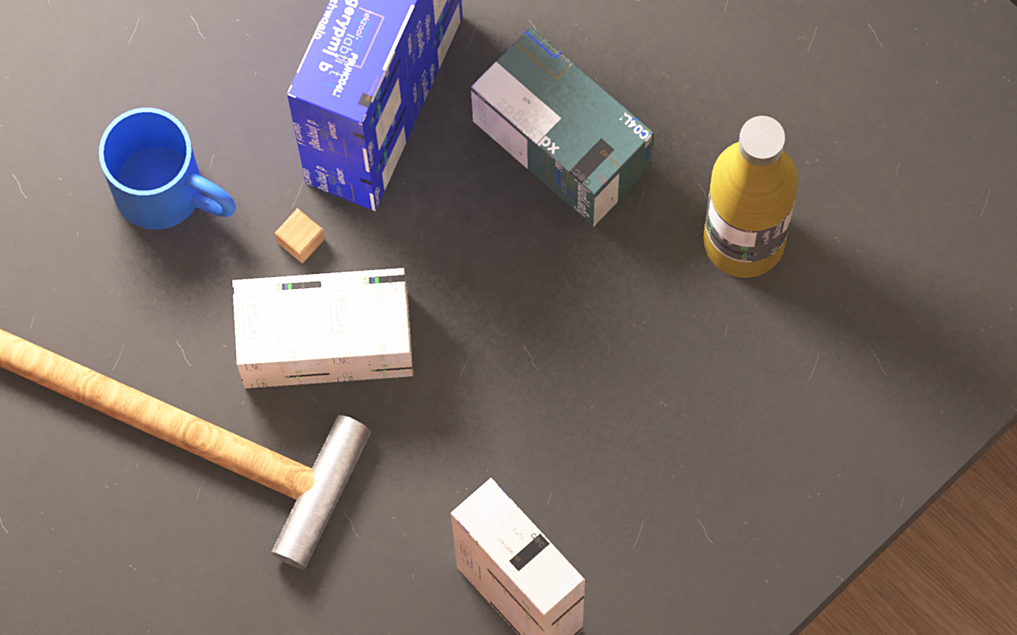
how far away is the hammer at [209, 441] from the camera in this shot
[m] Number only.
2.61
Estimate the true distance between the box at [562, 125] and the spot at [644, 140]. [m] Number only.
0.06
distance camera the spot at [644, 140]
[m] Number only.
2.61
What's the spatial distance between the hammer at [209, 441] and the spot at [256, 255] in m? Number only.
0.15
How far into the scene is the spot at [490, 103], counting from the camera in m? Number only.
2.62
